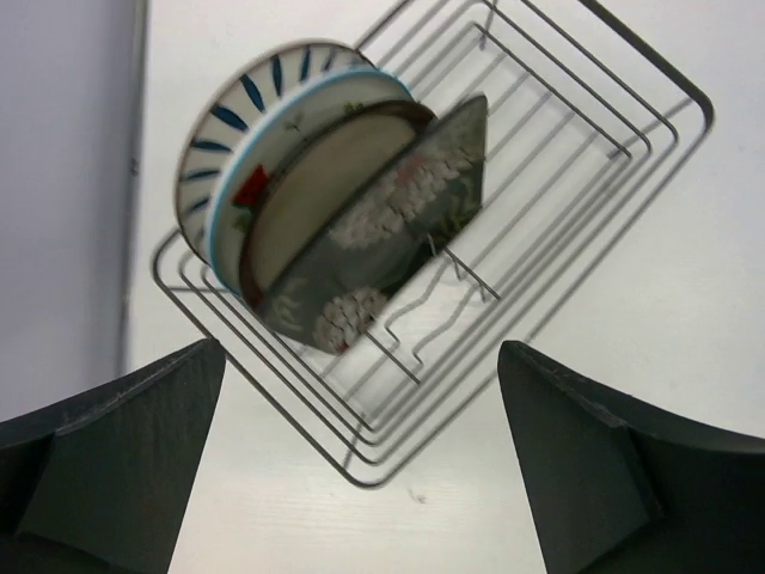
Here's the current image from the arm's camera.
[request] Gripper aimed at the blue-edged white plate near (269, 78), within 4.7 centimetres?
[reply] No.
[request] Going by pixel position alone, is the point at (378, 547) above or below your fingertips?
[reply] Below.
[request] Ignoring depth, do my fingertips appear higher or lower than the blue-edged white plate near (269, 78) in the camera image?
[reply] Lower.
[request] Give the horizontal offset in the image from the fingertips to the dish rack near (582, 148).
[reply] 21.1 centimetres right.
